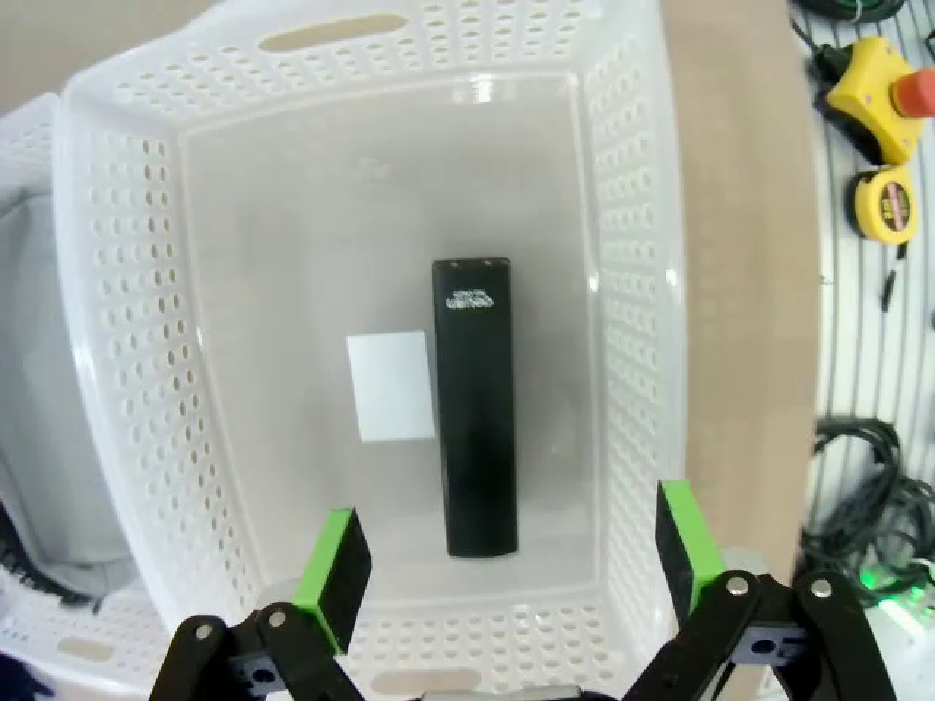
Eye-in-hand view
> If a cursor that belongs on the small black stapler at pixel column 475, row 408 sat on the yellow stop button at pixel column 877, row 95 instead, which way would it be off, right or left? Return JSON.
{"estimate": "right"}
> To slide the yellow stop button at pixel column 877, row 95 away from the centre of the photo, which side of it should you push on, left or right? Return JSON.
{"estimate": "left"}
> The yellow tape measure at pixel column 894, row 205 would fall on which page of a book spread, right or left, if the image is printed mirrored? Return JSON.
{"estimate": "left"}
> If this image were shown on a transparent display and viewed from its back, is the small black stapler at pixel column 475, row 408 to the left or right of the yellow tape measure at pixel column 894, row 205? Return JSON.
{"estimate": "right"}
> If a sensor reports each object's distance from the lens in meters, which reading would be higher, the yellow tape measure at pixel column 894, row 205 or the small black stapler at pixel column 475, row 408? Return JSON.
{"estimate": "the yellow tape measure"}
